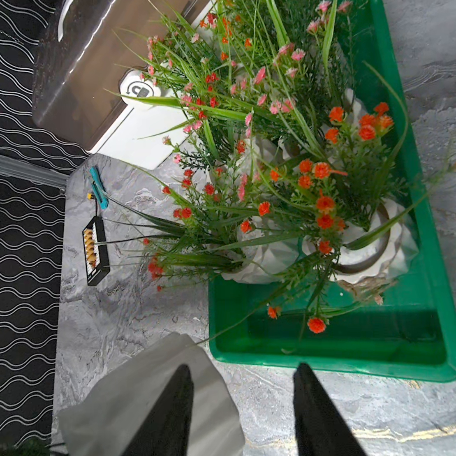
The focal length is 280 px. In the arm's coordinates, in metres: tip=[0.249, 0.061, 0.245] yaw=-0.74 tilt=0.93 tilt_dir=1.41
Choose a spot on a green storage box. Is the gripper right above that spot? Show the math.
Green storage box: at (400, 339)
Going straight down, the gripper lands at: (385, 333)
Error right in the image ≈ 0.014 m
Error up in the image ≈ -0.005 m
Image right, in the arm's axes = (cos(yaw), sin(yaw)) = (cos(-0.74), sin(-0.74)) = (0.738, -0.674)
Image up, in the arm's axes = (-sin(yaw), cos(yaw)) = (0.674, 0.738)
Move = error right × image right + error up × image up = 0.014 × (0.738, -0.674) + (-0.005) × (0.674, 0.738) = (0.007, -0.013) m
Goal = tip + move = (0.249, 0.061) + (0.007, -0.013) = (0.256, 0.048) m
Length of the move = √(0.007² + (-0.013)²) = 0.015 m
Lined up (within 0.02 m)? 0.015 < 0.02, so yes
